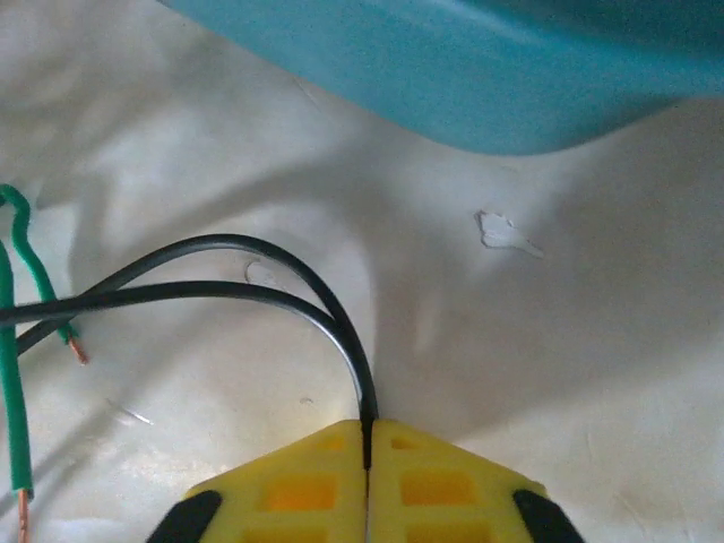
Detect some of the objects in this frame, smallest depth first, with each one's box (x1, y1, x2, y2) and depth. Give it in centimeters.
1. green wire: [0, 243, 33, 499], 9.5 cm
2. green wire: [0, 184, 78, 344], 9.6 cm

